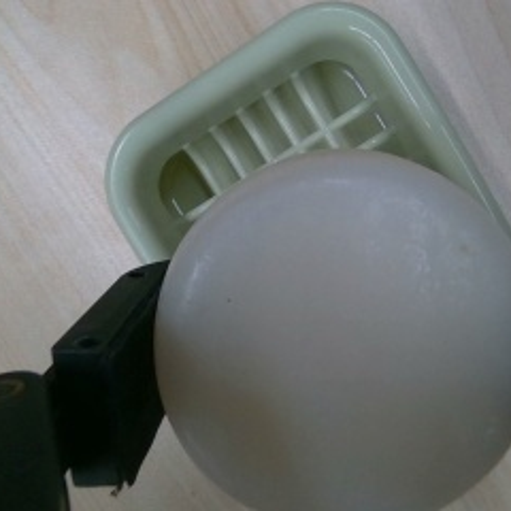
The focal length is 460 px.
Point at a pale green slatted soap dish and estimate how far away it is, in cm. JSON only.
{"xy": [320, 88], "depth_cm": 13.0}
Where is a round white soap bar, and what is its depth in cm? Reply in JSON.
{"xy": [348, 341], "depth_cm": 7.2}
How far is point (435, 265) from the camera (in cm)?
7.1
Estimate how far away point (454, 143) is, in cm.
11.3
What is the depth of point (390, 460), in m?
0.075
